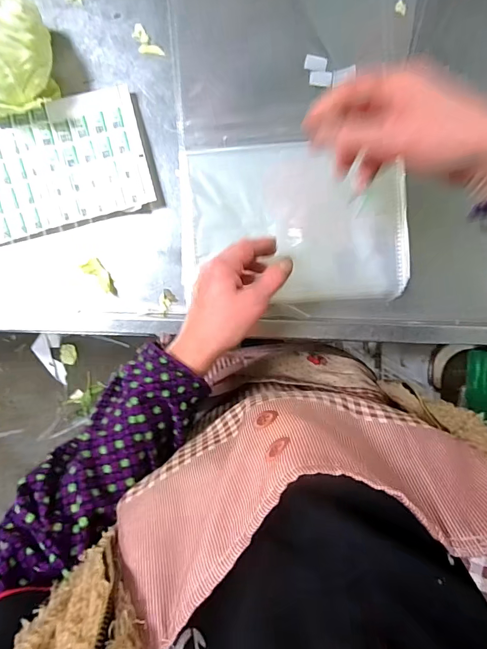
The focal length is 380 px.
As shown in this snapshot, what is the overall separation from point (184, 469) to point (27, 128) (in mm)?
397

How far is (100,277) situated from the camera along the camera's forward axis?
17.56 inches

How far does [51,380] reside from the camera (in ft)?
3.888

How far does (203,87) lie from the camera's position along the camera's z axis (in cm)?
43.1

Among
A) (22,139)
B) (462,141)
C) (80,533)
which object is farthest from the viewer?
(22,139)

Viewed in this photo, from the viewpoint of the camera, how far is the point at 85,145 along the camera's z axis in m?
0.411

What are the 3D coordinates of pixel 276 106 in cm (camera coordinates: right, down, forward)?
(3.8, -25.4, 43.5)

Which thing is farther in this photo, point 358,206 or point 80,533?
point 358,206

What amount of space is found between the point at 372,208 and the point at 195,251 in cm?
20.7

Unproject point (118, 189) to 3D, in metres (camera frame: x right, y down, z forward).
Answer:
(-0.141, -0.152, 0.417)

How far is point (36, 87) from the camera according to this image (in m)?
0.367

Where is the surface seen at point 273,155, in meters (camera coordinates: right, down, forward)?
(0.034, -0.195, 0.435)

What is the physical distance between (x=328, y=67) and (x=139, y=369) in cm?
39.5

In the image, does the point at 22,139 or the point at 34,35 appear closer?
the point at 34,35

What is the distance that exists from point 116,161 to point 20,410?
106.6 centimetres

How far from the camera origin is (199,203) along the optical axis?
0.437 meters

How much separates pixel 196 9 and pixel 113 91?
136 millimetres

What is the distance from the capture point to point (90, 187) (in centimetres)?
41.5

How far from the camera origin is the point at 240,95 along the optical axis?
43.4 cm

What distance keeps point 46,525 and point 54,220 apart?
1.008ft

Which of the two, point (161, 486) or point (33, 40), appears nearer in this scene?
point (161, 486)

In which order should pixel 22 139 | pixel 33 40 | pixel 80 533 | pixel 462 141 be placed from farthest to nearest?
pixel 22 139 > pixel 33 40 > pixel 80 533 > pixel 462 141

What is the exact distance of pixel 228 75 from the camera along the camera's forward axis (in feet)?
1.416
